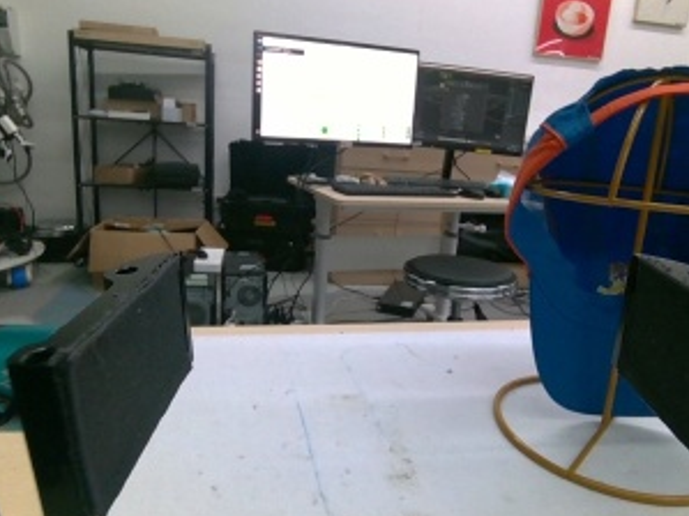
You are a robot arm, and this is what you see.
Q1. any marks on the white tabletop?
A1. Yes, there's a thin blue line and some dark smudges on it.

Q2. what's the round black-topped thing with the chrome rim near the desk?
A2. a stool

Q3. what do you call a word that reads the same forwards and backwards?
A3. It's called a palindrome, like "level".

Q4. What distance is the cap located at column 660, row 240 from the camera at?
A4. 0.37 metres

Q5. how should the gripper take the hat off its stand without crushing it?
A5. Pinch the brim gently and lift it slowly clear of the wire frame.

